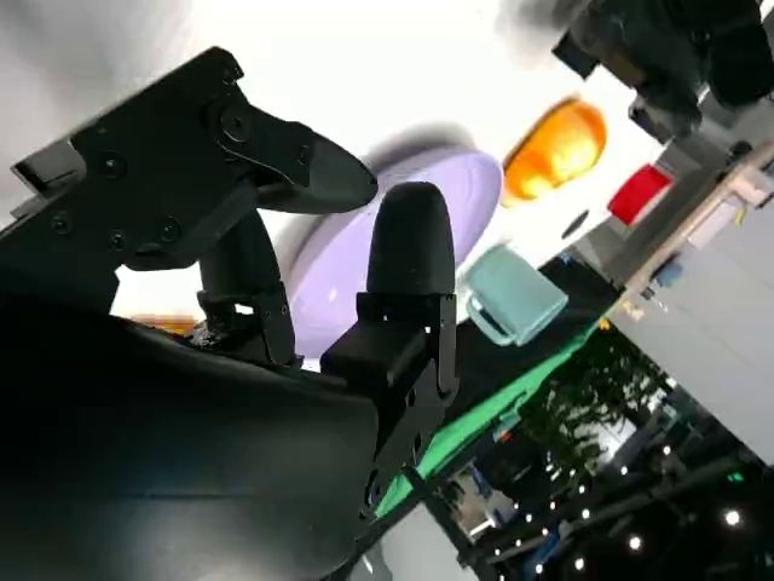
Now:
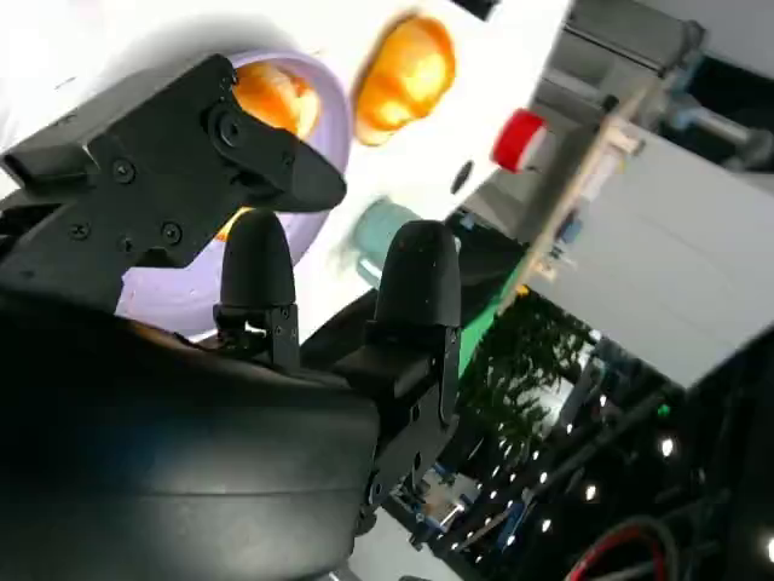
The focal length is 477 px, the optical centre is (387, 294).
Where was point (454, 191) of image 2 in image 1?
[564, 236]
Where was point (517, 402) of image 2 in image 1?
[573, 433]
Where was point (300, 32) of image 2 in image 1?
[477, 122]
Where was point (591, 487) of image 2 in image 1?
[637, 539]
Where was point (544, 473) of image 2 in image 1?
[587, 511]
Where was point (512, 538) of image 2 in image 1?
[540, 566]
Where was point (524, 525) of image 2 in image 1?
[557, 558]
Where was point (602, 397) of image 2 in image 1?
[666, 448]
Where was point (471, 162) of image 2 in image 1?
[587, 212]
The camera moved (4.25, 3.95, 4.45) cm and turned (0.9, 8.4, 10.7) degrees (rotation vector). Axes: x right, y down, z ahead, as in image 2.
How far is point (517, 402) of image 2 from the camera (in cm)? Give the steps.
In image 1: (573, 433)
Lens distortion: small
With the camera's turn undone = (573, 433) rotated by (-0.9, -8.4, -10.7) degrees = (519, 405)
Disparity in y = 405 - 402 = 3 px, too small to triangulate
Depth ≈ 415.2 cm
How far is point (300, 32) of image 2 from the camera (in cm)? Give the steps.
In image 1: (477, 122)
Lens distortion: small
With the camera's turn undone = (477, 122) rotated by (-0.9, -8.4, -10.7) degrees = (374, 125)
Disparity in y = 125 - 32 = 93 px
Pixels from centre = 125 - 294 = -169 px
Depth = (focal length × move down - pixels from centre × move ahead) / disparity = (477 × 3.95 - (-169) × 4.45) / 93 = (1884.15 - (-752.05)) / 93 = 2636.2 / 93 = 28.3 cm
